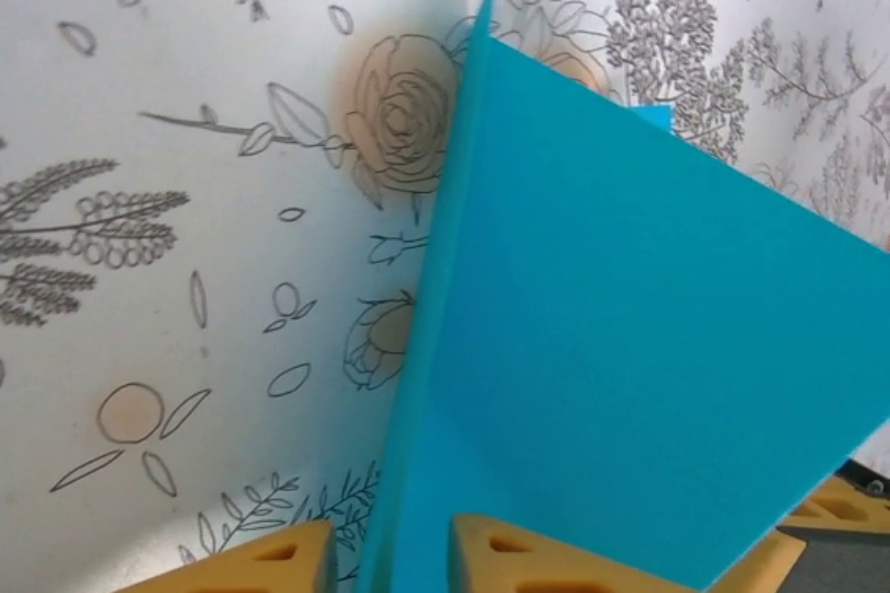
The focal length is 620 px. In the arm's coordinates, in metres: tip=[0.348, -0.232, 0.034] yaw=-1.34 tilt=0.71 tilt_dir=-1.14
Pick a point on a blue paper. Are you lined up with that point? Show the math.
Blue paper: pixel (650, 348)
Where the gripper would land if lowered vertically: (306, 480)
Offset right in the picture ≈ 0.036 m
Offset up in the picture ≈ 0.028 m
Picture right, in the arm's axes = (cos(yaw), sin(yaw)) = (cos(-1.34), sin(-1.34)) = (0.229, -0.973)
Picture up, in the arm's axes = (-sin(yaw), cos(yaw)) = (0.973, 0.229)
Move = offset right · picture right + offset up · picture up = 0.036 · (0.229, -0.973) + 0.028 · (0.973, 0.229) = (0.035, -0.029) m
Goal = tip + move = (0.348, -0.232) + (0.035, -0.029) = (0.383, -0.261) m
Distance to move = √(0.035² + (-0.029)²) = 0.045 m
Lined up (within 0.02 m)? 0.045 ≥ 0.02, so no
